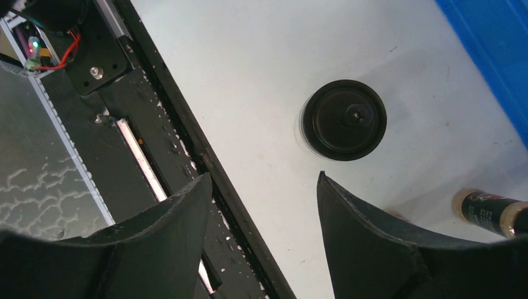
Q1. How distant is the tiny dark cylindrical vial from the gripper fingertips? A rough figure will do.
A1. 233 mm

Q2. From the tips of the fingers, how far forward along the approach axis is the blue tray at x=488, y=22? A rough figure will do.
A2. 175 mm

Q3. Which direction, left or right, aligns the end effector with the blue tray?
A3. right

